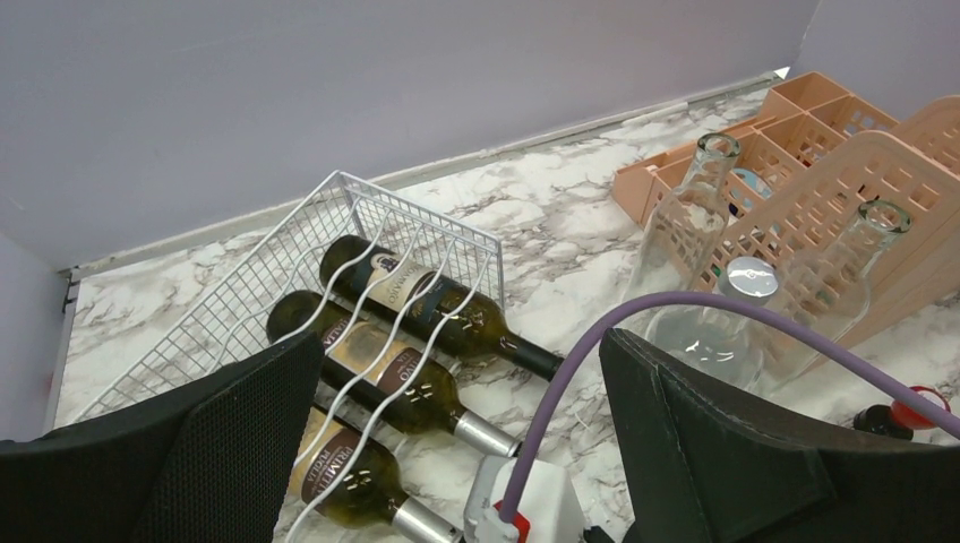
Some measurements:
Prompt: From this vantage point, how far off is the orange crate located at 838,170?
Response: 36.5 cm

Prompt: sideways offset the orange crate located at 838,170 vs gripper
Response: 27.5 cm to the right

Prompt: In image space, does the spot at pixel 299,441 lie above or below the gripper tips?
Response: below

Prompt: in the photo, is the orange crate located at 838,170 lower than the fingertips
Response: no

